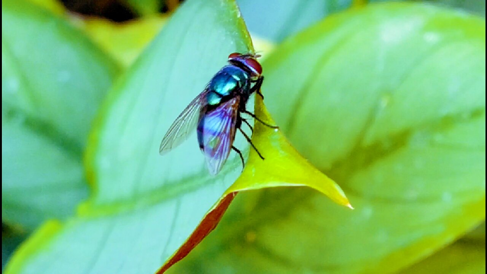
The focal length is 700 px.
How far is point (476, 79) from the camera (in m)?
0.054
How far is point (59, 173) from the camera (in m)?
0.069
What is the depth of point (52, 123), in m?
0.069
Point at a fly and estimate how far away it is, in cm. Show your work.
Position in the image: (219, 112)
Opposite edges: (163, 154), (257, 55)
Size in pixels = sqrt((257 - 163)**2 + (154 - 55)**2) = 137 px
Real size ~ 1.1 cm
Distance from the camera = focal length * real size / size in pixels = 700 * 1.1 / 137 = 5.6 cm
